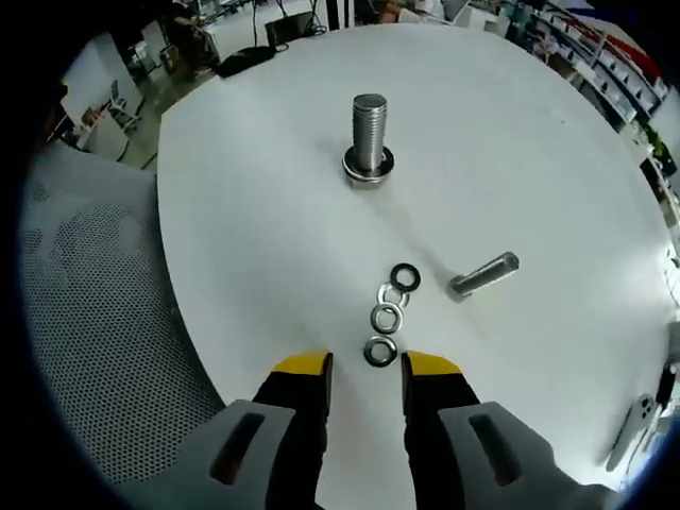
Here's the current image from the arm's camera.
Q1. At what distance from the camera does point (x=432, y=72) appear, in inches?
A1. 9.1

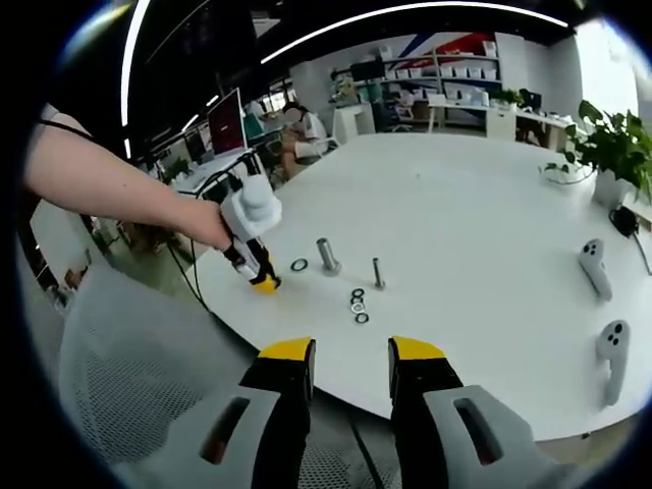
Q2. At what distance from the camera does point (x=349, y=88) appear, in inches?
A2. 140.1

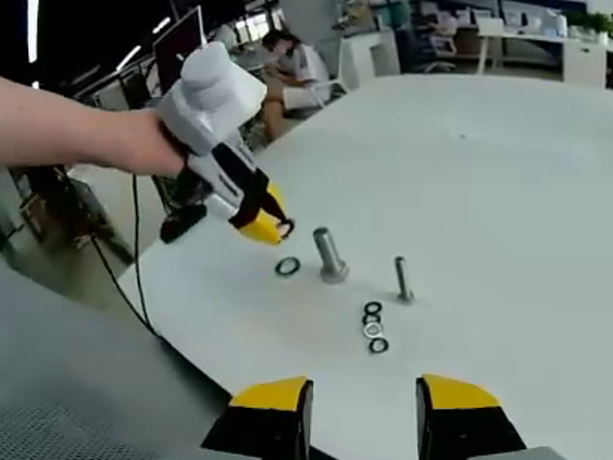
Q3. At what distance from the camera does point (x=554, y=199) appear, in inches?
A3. 13.6

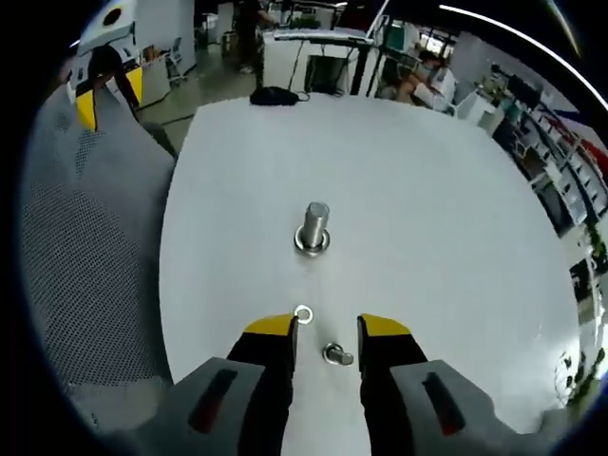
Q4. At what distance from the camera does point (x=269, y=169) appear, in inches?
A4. 10.7

